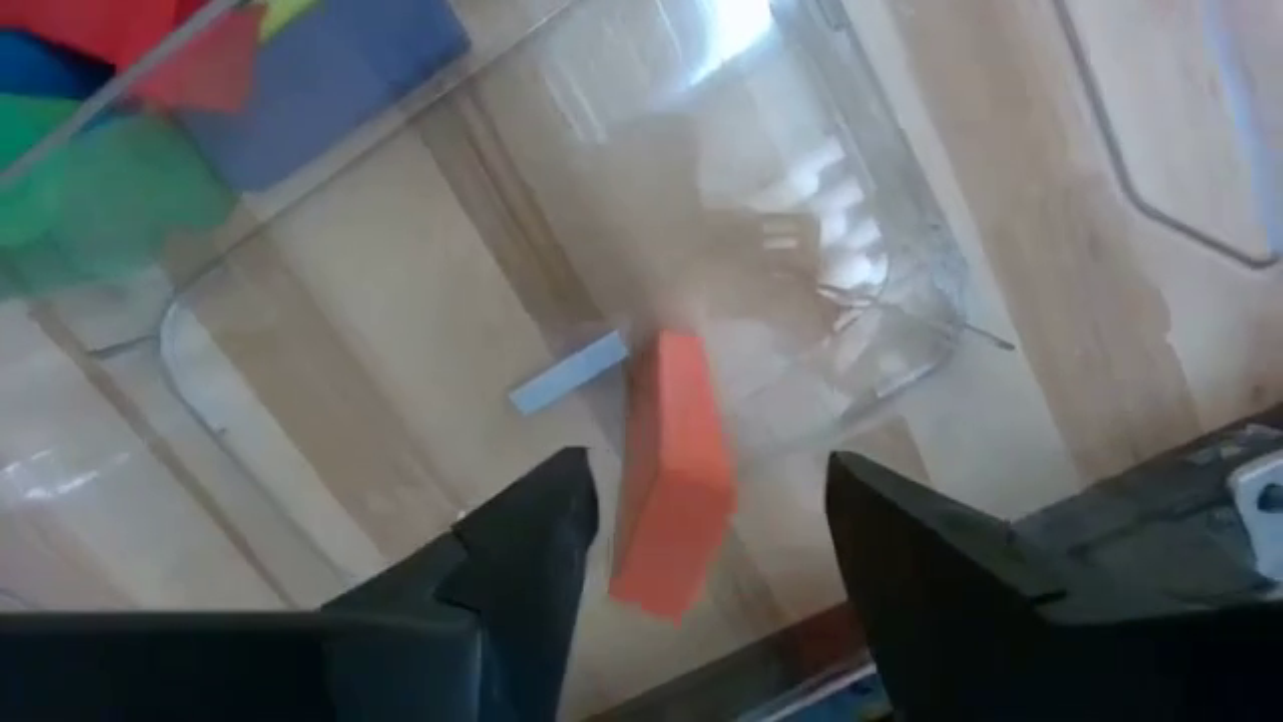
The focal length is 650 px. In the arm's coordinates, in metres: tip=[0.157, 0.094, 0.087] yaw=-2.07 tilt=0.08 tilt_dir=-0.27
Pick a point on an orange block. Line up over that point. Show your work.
Orange block: pixel (668, 472)
Where the gripper would land: (701, 385)
Offset right in the image ~ -0.009 m
Offset up in the image ~ -0.005 m
Image right, in the arm's axes = (cos(yaw), sin(yaw)) = (cos(-2.07), sin(-2.07)) = (-0.479, -0.878)
Image up, in the arm's axes = (-sin(yaw), cos(yaw)) = (0.878, -0.479)
Move = offset right * image right + offset up * image up = -0.009 * (-0.479, -0.878) + (-0.005) * (0.878, -0.479) = (0.000, 0.010) m
New position = tip + move = (0.157, 0.094) + (0.000, 0.010) = (0.157, 0.104) m
Distance to move = sqrt(0.000**2 + 0.010**2) = 0.010 m
Already lined up (within 0.02 m)? 0.010 < 0.02, so yes
